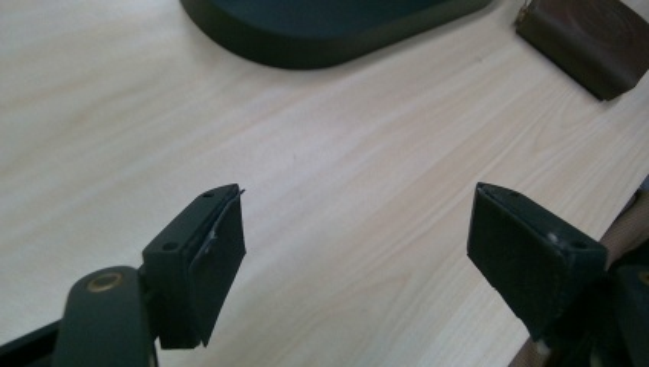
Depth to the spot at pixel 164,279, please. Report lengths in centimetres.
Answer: Roughly 6.5 cm from the viewpoint.
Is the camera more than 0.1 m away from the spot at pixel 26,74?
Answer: Yes
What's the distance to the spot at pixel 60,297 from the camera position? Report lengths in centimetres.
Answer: 14.2 cm, roughly.
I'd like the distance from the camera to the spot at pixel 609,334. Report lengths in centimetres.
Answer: Its depth is about 6.1 cm.
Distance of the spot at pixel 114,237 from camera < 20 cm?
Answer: Yes
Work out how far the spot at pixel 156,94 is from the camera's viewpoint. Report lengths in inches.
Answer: Roughly 7.3 in.
